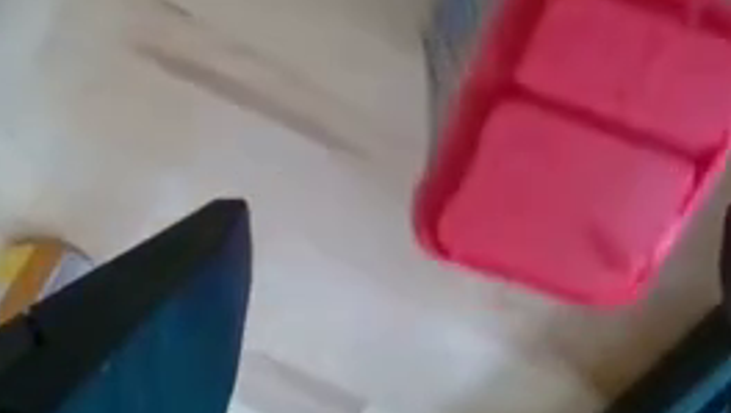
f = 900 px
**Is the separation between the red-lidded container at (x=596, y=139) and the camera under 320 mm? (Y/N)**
Y.

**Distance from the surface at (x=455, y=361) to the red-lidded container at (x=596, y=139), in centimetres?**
About 15.8 cm.

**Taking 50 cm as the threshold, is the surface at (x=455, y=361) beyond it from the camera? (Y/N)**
N.

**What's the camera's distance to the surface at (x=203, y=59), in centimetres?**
About 24.1 cm.

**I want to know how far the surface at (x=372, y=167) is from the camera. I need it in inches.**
About 10.1 in.

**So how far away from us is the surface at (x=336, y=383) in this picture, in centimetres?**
About 30.7 cm.

